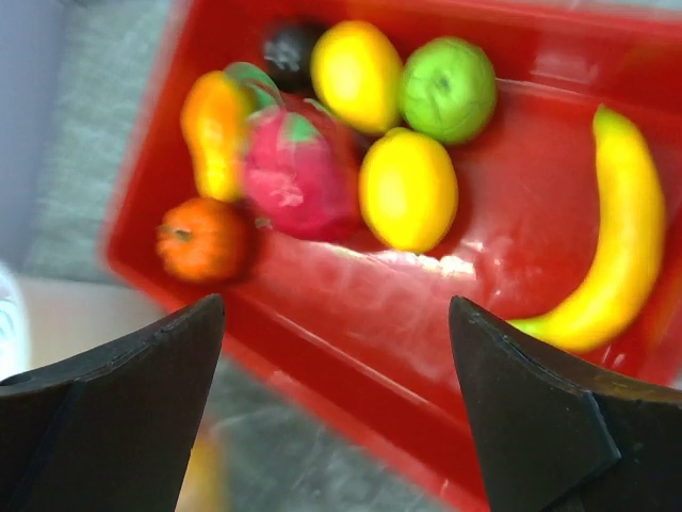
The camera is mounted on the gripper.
Relative to the gripper's fingertips, the closer of the banana and the red tray at x=339, y=325 is the banana.
As viewed by the camera, the gripper fingers sit, relative to the yellow lemon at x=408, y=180, on the left.
The sideways direction that takes the gripper toward the dragon fruit at x=299, y=159 is left.
The horizontal direction the dragon fruit at x=299, y=159 must move in the image to reach the green fruit at x=449, y=88 is right.
the on-screen vertical direction for getting the dragon fruit at x=299, y=159 to the banana is down
